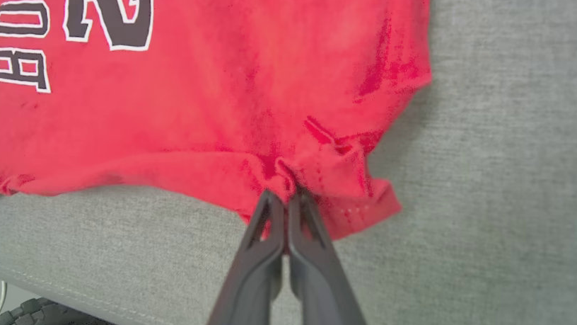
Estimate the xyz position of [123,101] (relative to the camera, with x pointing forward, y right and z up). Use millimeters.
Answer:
(190, -90, 33)

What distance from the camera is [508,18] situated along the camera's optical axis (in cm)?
13.6

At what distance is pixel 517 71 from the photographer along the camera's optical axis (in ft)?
0.435

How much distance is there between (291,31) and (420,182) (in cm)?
8.4

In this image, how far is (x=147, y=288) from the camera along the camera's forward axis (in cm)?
18.5

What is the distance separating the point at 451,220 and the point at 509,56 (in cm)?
6.7

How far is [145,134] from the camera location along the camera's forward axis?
0.597ft

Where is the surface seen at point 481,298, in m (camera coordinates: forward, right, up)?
(0.129, 0.073, -0.051)

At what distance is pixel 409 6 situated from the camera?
0.138 meters

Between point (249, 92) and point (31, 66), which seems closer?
point (249, 92)

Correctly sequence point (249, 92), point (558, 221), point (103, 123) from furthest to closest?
1. point (103, 123)
2. point (249, 92)
3. point (558, 221)

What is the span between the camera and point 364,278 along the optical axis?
144 millimetres

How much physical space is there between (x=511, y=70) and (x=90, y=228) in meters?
0.224

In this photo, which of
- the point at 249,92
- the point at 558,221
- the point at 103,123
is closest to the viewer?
the point at 558,221

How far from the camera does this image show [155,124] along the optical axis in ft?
0.588

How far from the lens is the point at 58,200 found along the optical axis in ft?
0.681

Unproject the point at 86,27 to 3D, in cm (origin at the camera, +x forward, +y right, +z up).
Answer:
(21.1, -12.3, 8.2)

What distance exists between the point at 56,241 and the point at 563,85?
0.886ft

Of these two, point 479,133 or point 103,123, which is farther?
point 103,123

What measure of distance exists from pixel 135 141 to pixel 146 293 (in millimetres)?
83

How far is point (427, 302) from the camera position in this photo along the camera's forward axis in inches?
5.32

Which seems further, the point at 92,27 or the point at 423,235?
the point at 92,27

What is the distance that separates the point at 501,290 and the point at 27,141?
266 millimetres
